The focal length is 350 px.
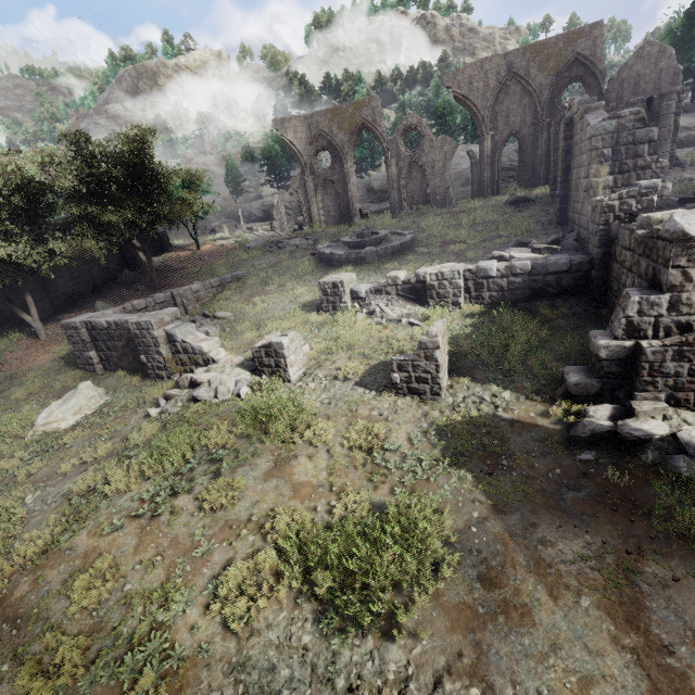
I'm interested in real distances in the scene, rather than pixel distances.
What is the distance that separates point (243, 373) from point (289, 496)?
548 cm

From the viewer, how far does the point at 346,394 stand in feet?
33.0

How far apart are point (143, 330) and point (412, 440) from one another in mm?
10460

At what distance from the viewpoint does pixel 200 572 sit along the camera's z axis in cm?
596

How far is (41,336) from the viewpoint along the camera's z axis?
20.2m

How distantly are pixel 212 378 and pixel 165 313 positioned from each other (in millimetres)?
4012

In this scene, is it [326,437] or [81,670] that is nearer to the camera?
[81,670]

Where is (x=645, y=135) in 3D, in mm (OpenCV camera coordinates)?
(10837, -7718, 12633)

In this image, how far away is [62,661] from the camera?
5.00 metres

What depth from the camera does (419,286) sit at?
13.6 m

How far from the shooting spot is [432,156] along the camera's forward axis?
97.2 feet

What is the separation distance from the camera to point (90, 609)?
541 centimetres

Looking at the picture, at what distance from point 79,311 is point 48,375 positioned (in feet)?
32.1

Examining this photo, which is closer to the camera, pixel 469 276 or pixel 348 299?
pixel 469 276

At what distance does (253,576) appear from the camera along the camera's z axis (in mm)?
5883

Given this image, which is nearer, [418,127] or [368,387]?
[368,387]

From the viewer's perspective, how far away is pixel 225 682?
4801 mm

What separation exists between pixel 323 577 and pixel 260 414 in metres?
4.27

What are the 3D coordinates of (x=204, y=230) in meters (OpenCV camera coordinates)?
(-22.78, -18.62, 55.44)

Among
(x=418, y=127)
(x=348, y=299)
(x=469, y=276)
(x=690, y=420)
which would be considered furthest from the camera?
(x=418, y=127)

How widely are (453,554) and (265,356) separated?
7.47 metres

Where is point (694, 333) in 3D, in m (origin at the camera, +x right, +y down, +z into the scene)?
(6.71, -0.26, 6.72)

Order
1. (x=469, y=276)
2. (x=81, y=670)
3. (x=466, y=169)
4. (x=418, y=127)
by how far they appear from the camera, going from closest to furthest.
1. (x=81, y=670)
2. (x=469, y=276)
3. (x=418, y=127)
4. (x=466, y=169)
